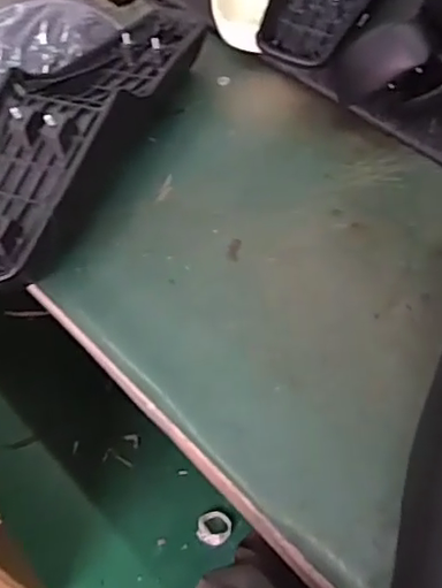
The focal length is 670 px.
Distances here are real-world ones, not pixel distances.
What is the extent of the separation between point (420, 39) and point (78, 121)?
414 mm

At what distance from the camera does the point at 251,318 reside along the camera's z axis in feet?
2.413

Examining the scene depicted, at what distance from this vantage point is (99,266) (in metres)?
0.816

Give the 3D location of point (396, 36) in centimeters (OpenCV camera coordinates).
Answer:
(20.7, -30.3, 76.5)

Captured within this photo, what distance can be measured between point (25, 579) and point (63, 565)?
160mm

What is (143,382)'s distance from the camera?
707 millimetres

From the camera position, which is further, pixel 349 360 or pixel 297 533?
pixel 349 360

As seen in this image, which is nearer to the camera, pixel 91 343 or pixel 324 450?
pixel 324 450

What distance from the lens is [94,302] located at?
77.8cm

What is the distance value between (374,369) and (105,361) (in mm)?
283

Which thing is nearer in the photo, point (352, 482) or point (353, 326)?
point (352, 482)

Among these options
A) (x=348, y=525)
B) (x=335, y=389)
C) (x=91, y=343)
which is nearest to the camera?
(x=348, y=525)

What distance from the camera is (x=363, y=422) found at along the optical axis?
2.062 ft

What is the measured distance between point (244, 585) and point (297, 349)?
0.238 metres

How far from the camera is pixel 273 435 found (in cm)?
64.2

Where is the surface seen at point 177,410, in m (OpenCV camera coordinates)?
(-0.041, 0.117, 0.681)

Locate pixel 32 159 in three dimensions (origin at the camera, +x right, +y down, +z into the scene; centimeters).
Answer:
(-22.5, -16.4, 84.0)

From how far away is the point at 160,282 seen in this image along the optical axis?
0.794m

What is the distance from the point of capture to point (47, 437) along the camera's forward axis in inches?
62.04

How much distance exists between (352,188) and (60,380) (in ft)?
3.343

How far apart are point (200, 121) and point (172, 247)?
0.243 metres

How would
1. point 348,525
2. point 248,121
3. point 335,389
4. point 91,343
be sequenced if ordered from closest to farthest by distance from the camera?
point 348,525
point 335,389
point 91,343
point 248,121

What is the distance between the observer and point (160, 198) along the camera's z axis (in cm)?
87.8
